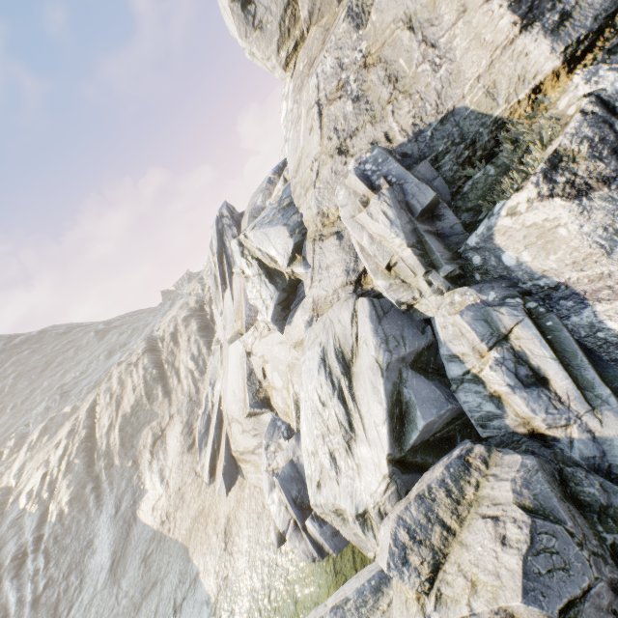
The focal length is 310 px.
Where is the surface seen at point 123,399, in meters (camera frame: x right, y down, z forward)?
(-19.19, 9.32, 31.91)

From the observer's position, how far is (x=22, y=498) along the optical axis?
29406 millimetres

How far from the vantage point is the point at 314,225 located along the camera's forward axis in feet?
37.1

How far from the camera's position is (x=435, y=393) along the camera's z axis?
6.68 metres

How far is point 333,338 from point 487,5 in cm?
829

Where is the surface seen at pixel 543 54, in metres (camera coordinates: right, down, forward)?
(4.25, -4.62, 5.61)

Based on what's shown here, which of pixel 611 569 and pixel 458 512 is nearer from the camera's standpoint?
pixel 611 569

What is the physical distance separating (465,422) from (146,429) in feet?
90.4

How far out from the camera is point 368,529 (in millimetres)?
7082

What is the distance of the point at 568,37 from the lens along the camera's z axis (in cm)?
546

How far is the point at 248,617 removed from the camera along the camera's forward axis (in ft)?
34.7

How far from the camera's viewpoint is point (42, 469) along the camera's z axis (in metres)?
31.7

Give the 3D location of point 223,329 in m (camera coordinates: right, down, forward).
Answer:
(-5.66, 1.38, 20.47)

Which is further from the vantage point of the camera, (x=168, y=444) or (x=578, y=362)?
(x=168, y=444)

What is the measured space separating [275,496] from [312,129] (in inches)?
543

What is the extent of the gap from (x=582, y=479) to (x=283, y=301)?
10.0m

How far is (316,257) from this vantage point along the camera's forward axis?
35.8 ft

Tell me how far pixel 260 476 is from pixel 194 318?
22.2 meters

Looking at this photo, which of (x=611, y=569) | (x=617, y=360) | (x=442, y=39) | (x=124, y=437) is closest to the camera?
(x=611, y=569)

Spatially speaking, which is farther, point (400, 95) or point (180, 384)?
point (180, 384)

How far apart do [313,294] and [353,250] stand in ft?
7.25

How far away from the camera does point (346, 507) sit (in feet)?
24.1

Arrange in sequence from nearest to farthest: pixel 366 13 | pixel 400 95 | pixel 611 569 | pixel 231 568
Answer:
pixel 611 569, pixel 400 95, pixel 366 13, pixel 231 568
